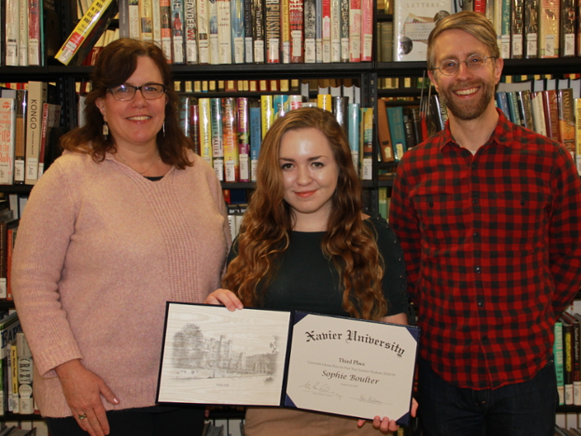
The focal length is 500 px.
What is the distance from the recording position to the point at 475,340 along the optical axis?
1.68 metres

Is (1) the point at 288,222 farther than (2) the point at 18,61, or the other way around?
(2) the point at 18,61

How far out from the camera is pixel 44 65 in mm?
2310

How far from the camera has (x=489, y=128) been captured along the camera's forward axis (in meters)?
1.74

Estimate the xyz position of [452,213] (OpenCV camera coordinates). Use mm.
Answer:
(566, -15, 1716)

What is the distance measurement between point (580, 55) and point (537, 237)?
1095 mm

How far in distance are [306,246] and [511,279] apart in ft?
2.36

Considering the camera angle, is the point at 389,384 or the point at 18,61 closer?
the point at 389,384

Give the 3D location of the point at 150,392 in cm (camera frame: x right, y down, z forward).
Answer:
(-43, 53, 154)

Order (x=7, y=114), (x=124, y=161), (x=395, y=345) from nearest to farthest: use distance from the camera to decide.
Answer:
(x=395, y=345), (x=124, y=161), (x=7, y=114)

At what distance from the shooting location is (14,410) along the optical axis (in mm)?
2379

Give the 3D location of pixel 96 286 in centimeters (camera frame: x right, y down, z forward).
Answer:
(-58, 20, 150)

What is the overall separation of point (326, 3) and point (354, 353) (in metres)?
1.62

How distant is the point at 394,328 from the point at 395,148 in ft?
4.09

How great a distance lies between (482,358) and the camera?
1.67m

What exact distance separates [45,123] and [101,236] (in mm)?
1105

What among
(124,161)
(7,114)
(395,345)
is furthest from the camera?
(7,114)

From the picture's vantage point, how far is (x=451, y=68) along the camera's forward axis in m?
1.70

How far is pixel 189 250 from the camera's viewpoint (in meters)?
1.58

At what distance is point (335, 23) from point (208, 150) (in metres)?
0.83

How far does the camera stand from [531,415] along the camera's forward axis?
167cm

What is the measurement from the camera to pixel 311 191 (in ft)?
5.01

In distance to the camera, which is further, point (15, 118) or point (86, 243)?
point (15, 118)
